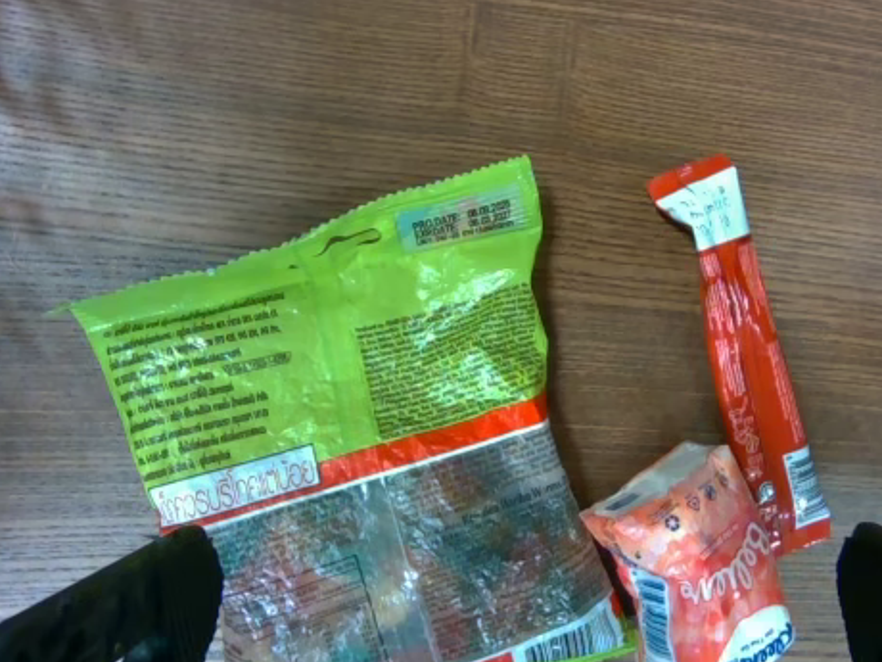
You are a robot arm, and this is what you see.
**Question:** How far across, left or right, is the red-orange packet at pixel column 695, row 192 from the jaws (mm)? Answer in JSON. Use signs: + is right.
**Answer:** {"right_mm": 58}

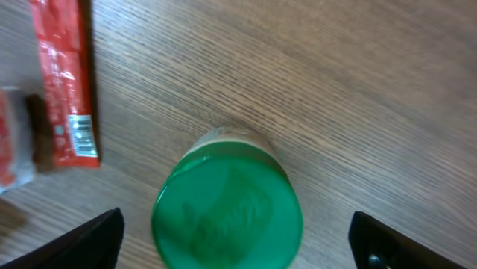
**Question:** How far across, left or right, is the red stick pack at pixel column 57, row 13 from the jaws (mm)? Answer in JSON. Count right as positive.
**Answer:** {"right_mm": -117}

